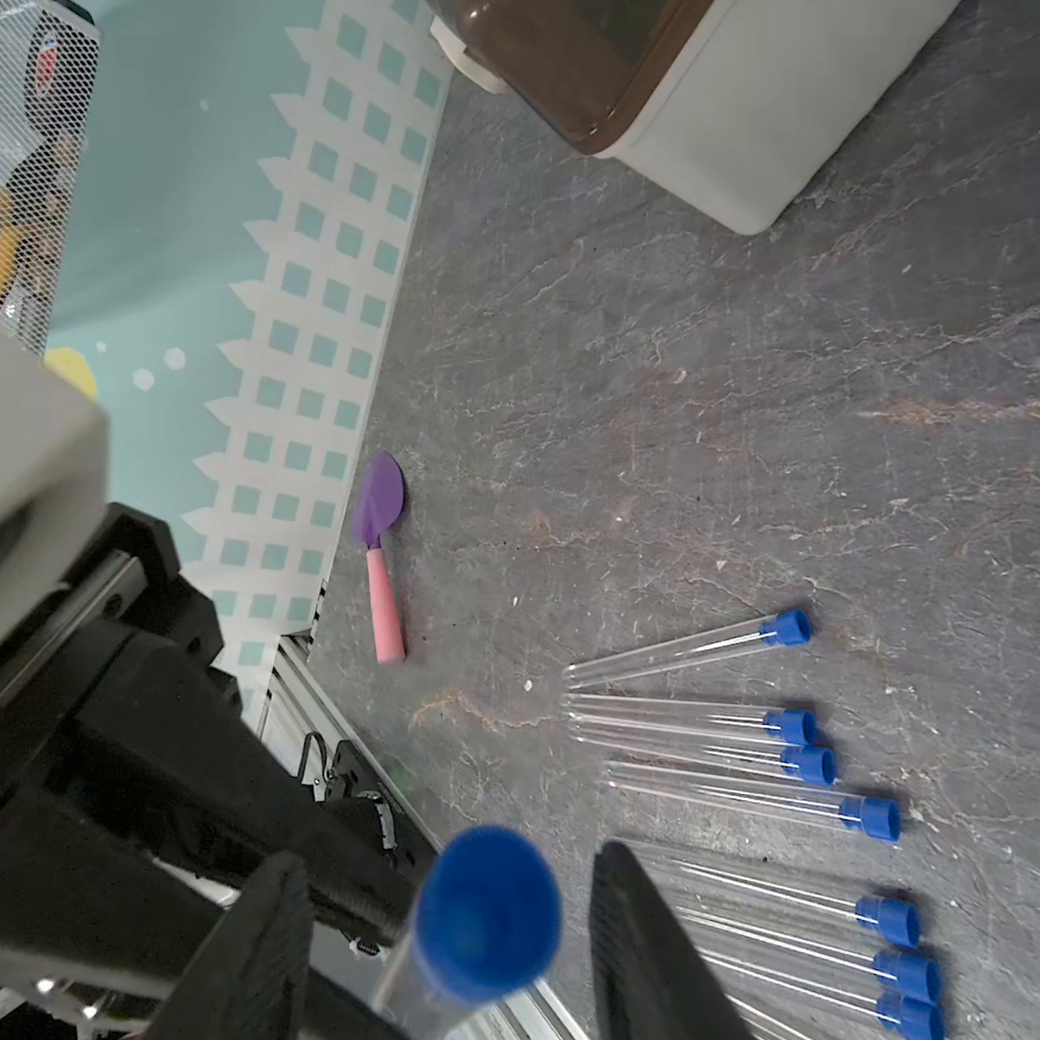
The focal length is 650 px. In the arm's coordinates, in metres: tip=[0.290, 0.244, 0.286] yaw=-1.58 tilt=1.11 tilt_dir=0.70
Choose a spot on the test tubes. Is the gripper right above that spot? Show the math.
Test tubes: pixel (665, 649)
Spot straight below the gripper: (1003, 805)
Gap right in the image ≈ -0.145 m
Gap up in the image ≈ 0.071 m
Image right, in the arm's axes = (cos(yaw), sin(yaw)) = (cos(-1.58), sin(-1.58)) = (-0.009, -1.000)
Image up, in the arm's axes = (-sin(yaw), cos(yaw)) = (1.000, -0.009)
Move = gap right × image right + gap up × image up = -0.145 × (-0.009, -1.000) + 0.071 × (1.000, -0.009) = (0.072, 0.144) m
New position = tip + move = (0.290, 0.244) + (0.072, 0.144) = (0.362, 0.388) m
Distance to move = √(0.072² + 0.144²) = 0.161 m
Lined up (within 0.02 m)? 0.161 ≥ 0.02, so no
